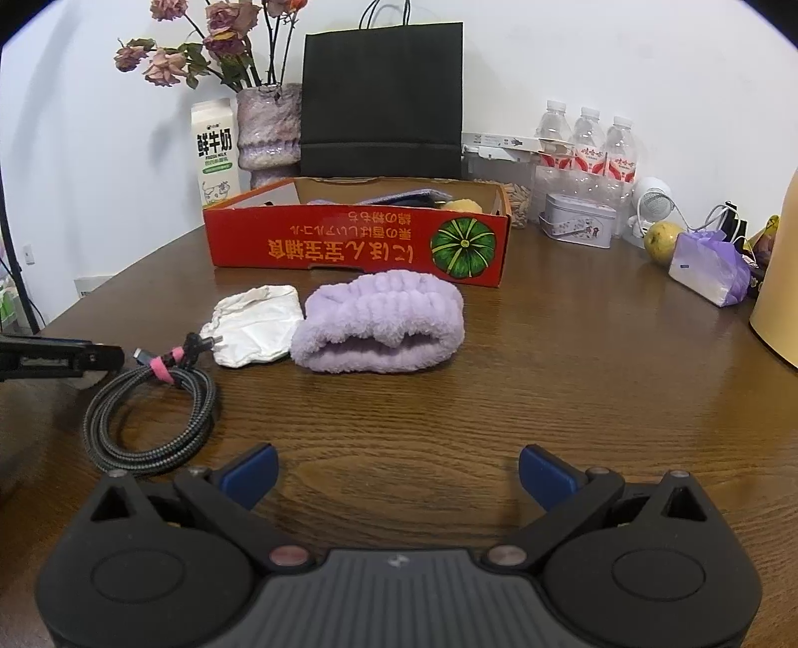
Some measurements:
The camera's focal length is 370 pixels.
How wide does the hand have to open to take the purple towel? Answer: around 0.06 m
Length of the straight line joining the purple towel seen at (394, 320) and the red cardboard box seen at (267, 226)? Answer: around 0.23 m
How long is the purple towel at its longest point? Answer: around 0.09 m
